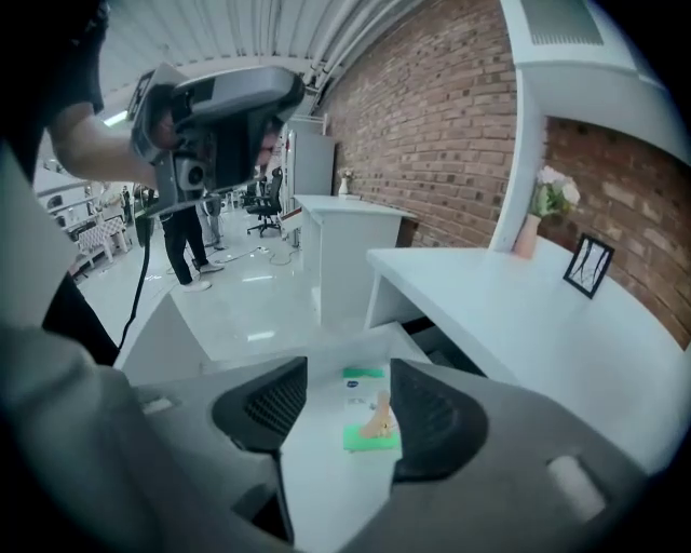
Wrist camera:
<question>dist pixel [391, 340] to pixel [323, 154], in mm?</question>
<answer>Around 2405 mm, point to point.</answer>
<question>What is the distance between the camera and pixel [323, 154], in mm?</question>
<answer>Close to 1864 mm.</answer>
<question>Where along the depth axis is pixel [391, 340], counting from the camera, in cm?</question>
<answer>About 24.7 cm from the camera.</answer>
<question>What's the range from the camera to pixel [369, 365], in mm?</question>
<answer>Looks like 247 mm.</answer>
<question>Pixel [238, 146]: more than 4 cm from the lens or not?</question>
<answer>Yes</answer>
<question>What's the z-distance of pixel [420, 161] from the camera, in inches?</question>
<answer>The depth is 32.6 in.</answer>
